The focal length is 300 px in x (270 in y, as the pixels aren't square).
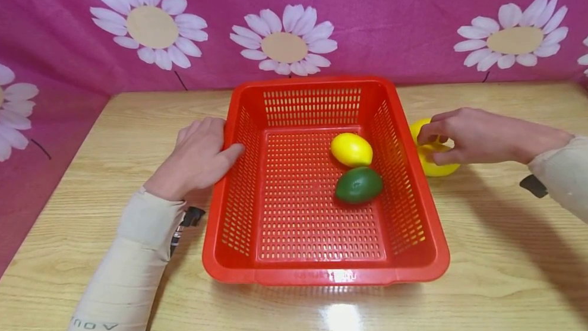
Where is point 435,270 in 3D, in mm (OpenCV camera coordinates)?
(145, 118, 317)

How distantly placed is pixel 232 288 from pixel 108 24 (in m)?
0.49

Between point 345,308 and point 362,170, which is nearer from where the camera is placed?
point 345,308

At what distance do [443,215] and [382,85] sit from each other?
0.24 m

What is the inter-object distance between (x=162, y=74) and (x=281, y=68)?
24.5cm

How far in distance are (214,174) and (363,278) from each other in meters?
0.22

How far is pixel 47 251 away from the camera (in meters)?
0.45

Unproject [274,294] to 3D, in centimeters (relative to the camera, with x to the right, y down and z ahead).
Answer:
(-2.6, 18.9, 41.0)

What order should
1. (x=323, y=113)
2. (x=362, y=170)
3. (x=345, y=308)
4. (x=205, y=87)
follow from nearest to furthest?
1. (x=345, y=308)
2. (x=362, y=170)
3. (x=323, y=113)
4. (x=205, y=87)

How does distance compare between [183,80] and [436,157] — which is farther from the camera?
[183,80]

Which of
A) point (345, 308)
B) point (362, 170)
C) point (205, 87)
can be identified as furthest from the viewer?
point (205, 87)

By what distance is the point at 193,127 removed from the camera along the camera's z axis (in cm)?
43.2

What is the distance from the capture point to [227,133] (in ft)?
1.42

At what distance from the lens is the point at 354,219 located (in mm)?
460

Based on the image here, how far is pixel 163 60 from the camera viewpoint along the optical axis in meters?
0.54

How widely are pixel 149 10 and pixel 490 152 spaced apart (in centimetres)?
54.3

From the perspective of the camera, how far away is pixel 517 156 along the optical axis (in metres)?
0.34

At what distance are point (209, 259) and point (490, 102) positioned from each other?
599 millimetres

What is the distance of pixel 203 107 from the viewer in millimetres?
620

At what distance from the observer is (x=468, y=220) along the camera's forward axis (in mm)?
452

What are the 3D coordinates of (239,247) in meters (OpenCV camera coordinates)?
(-0.072, 0.120, 0.401)

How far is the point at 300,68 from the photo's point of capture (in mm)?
559

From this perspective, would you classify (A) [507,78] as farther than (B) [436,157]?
Yes
